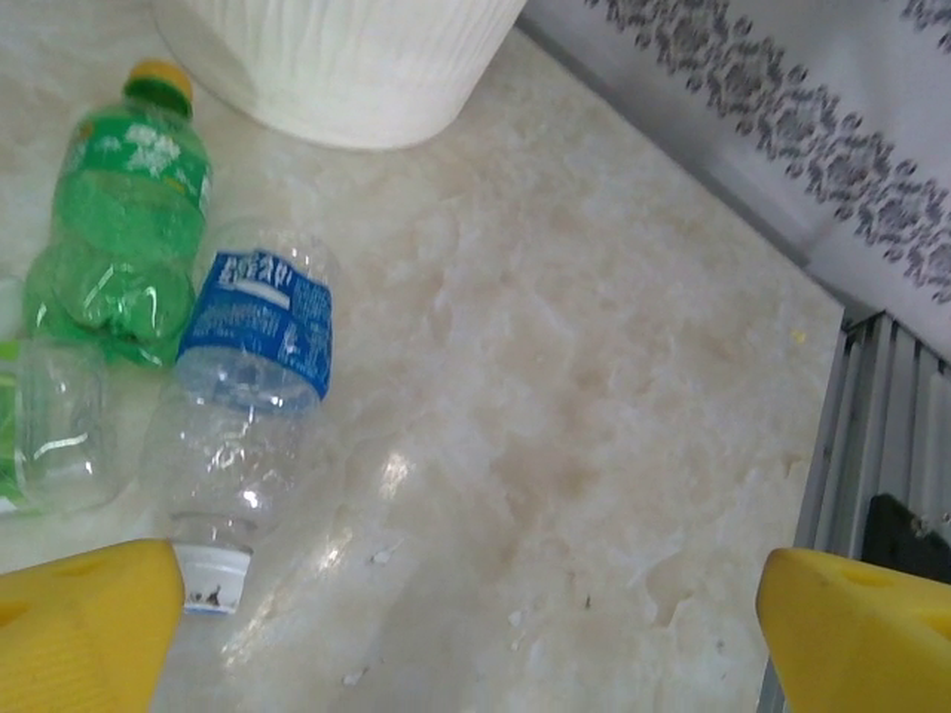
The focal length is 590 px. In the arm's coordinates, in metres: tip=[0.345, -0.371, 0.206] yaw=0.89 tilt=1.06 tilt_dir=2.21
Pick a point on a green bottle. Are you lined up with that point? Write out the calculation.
Green bottle: pixel (127, 223)
Going straight down, the gripper lands at: (286, 659)
Error right in the picture ≈ -0.099 m
Error up in the picture ≈ 0.150 m
Picture right, in the arm's axes = (cos(yaw), sin(yaw)) = (cos(0.89), sin(0.89)) = (0.629, 0.777)
Picture up, in the arm's axes = (-sin(yaw), cos(yaw)) = (-0.777, 0.629)
Move = error right × picture right + error up × picture up = -0.099 × (0.629, 0.777) + 0.150 × (-0.777, 0.629) = (-0.179, 0.017) m
Goal = tip + move = (0.345, -0.371) + (-0.179, 0.017) = (0.166, -0.354) m
Distance to move = √((-0.179)² + 0.017²) = 0.180 m
Lined up (within 0.02 m)? 0.180 ≥ 0.02, so no
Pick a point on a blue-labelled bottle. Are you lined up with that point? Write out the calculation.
Blue-labelled bottle: pixel (245, 372)
Going straight down, the gripper lands at: (286, 659)
Error right in the picture ≈ -0.041 m
Error up in the picture ≈ 0.094 m
Picture right, in the arm's axes = (cos(yaw), sin(yaw)) = (cos(0.89), sin(0.89)) = (0.629, 0.777)
Picture up, in the arm's axes = (-sin(yaw), cos(yaw)) = (-0.777, 0.629)
Move = error right × picture right + error up × picture up = -0.041 × (0.629, 0.777) + 0.094 × (-0.777, 0.629) = (-0.099, 0.027) m
Goal = tip + move = (0.345, -0.371) + (-0.099, 0.027) = (0.246, -0.344) m
Distance to move = √((-0.099)² + 0.027²) = 0.103 m
Lined up (within 0.02 m)? 0.103 ≥ 0.02, so no
